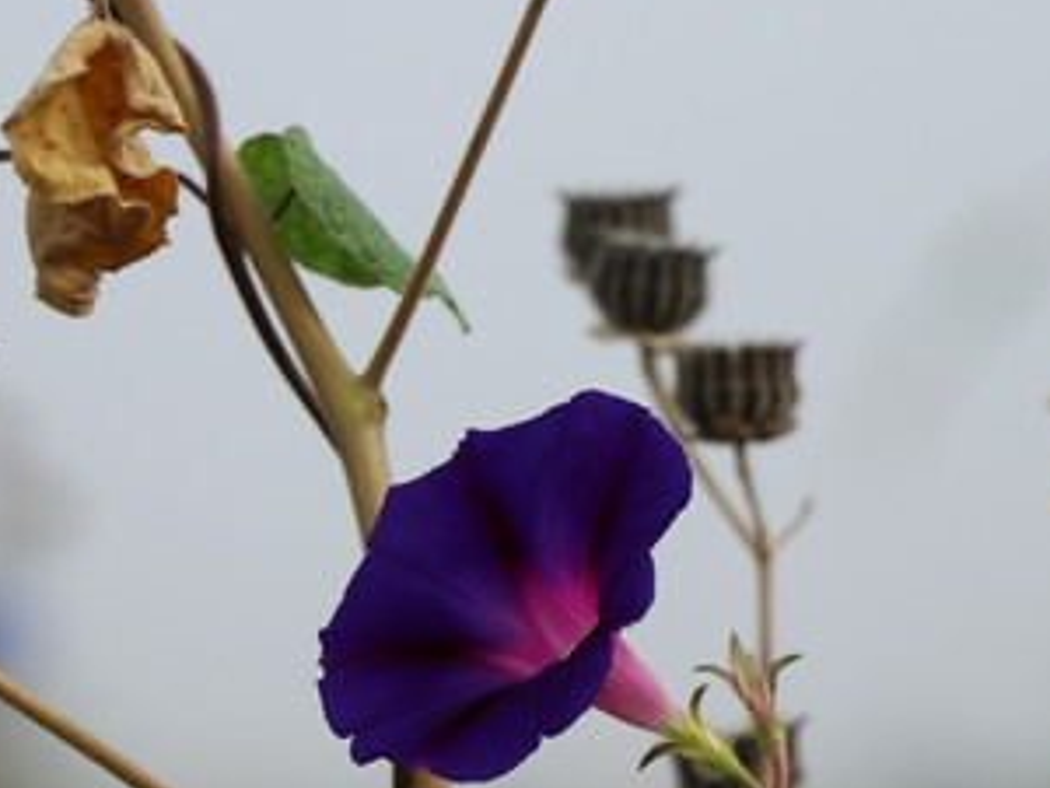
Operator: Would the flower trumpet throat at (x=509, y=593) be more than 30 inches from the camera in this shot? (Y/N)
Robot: N
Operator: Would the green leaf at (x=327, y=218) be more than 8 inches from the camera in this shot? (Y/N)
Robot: Y
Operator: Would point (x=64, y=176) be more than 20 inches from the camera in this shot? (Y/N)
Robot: N
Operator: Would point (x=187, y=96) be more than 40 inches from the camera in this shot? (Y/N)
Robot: N
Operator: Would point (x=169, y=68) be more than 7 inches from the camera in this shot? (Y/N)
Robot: Y
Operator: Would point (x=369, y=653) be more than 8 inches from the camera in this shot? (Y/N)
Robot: Y
